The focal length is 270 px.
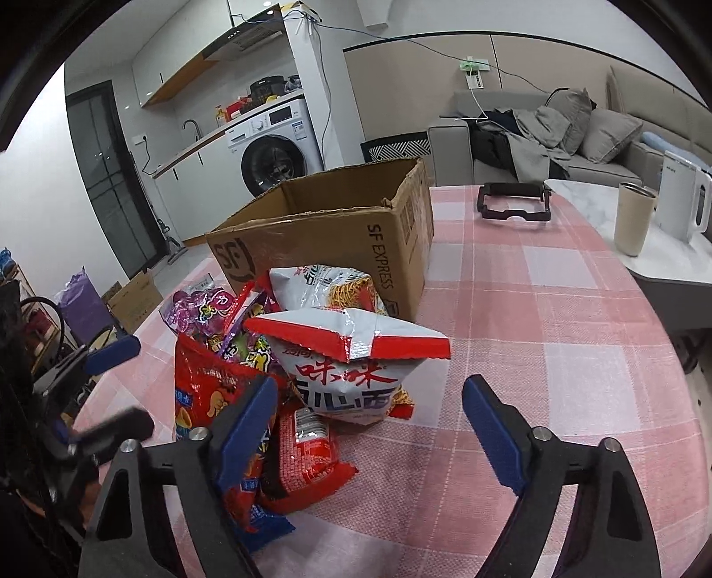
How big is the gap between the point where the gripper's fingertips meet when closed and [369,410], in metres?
0.02

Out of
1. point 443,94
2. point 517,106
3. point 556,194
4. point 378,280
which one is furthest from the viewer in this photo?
point 443,94

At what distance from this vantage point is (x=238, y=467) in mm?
67

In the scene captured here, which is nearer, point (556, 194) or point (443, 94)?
point (556, 194)

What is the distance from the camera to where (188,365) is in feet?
0.36

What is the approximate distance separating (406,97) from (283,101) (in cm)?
102.6

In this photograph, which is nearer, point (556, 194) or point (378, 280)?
point (378, 280)

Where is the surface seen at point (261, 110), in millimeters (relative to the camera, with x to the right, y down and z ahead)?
(-773, -1441, 1501)

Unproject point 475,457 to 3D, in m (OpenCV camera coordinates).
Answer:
(0.066, 0.092, 0.141)

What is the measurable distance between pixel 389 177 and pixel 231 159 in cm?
223.3

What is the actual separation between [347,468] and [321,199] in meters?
0.34

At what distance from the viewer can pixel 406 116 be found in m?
1.90

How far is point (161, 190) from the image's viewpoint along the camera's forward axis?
2235 millimetres

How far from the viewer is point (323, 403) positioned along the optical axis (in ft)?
0.42

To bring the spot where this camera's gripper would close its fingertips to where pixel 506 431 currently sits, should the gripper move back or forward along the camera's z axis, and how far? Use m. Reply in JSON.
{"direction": "back", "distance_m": 0.059}

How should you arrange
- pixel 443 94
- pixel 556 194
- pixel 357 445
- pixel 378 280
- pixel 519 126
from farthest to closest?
pixel 443 94, pixel 519 126, pixel 556 194, pixel 378 280, pixel 357 445

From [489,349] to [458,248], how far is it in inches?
6.49

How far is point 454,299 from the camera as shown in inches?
10.09

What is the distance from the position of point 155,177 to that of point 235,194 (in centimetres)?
129.9

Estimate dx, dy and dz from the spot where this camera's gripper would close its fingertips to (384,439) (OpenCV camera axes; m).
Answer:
(0.010, 0.050, 0.037)

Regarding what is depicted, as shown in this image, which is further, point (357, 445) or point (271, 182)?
point (271, 182)

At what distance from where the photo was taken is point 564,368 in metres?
0.17

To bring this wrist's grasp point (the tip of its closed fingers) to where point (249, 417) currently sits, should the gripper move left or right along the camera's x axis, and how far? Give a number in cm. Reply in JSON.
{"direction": "left", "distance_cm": 4.1}

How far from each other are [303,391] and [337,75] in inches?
90.00

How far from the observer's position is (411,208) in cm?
21.9

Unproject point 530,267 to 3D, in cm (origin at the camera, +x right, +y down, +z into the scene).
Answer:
(18.4, -4.5, 26.8)

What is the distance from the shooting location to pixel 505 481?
62mm
